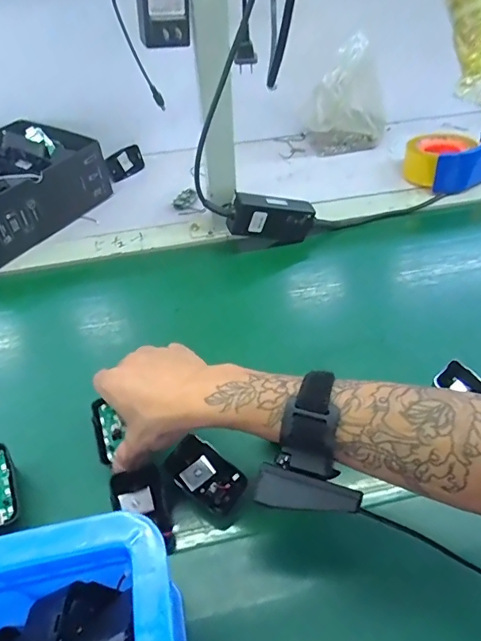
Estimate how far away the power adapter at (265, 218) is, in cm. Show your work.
Edge pixels: (228, 217), (311, 228)
Real size ≈ 11.4 cm
Size in pixels = √((311 − 228)² + (228 − 217)²) = 84 px
Focal length ≈ 460 px
Distance from the camera = focal length × real size / size in pixels = 460 × 11.4 / 84 = 62.4 cm
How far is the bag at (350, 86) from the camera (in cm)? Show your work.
Edge pixels: (355, 33), (355, 152)
Real size ≈ 19.8 cm
Size in pixels = 152 − 33 = 119 px
Distance from the camera = focal length × real size / size in pixels = 460 × 19.8 / 119 = 76.5 cm
